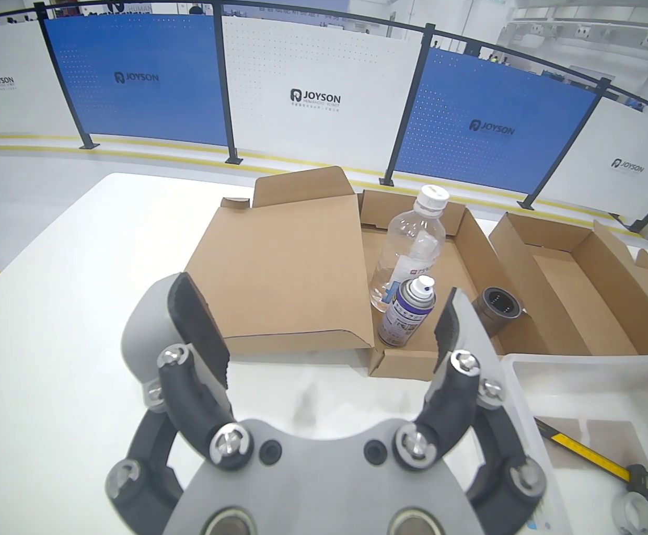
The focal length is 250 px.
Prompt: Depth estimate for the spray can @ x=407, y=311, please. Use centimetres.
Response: It's roughly 27.4 centimetres from the lens.

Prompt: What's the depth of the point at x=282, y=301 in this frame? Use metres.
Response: 0.316 metres.

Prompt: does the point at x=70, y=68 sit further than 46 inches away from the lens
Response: yes

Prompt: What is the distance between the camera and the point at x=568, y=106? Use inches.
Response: I'd say 71.6 inches.

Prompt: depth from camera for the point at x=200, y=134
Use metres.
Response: Estimated at 2.228 metres.

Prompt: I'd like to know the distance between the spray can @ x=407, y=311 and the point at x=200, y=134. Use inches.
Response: The distance is about 103.0 inches.

